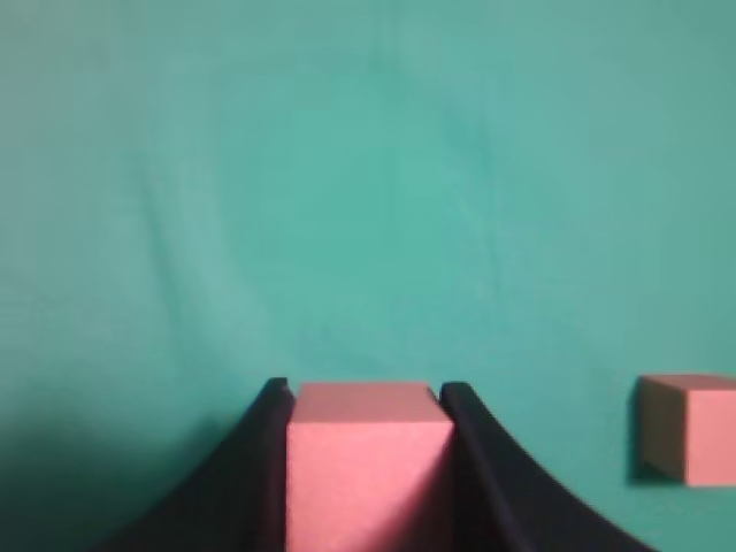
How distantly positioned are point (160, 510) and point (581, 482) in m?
0.175

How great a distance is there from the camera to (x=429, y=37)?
7.87 inches

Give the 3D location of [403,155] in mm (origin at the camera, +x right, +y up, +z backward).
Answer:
(11, 35, -199)

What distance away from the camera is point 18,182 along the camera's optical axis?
0.630 ft

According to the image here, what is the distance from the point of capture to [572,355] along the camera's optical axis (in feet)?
0.670

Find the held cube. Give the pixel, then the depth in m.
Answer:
(366, 469), 0.098 m

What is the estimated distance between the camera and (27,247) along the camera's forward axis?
0.193 m

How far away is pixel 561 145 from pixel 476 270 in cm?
5.4

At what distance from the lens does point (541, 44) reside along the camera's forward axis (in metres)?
0.202

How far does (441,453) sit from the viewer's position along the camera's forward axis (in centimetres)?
10.0

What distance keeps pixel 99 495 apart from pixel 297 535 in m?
0.133

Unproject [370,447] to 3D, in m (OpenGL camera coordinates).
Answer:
(0.000, -0.034, -0.099)

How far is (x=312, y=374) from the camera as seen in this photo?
0.655 ft

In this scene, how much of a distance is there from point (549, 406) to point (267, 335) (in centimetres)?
10.4

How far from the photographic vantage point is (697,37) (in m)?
0.205
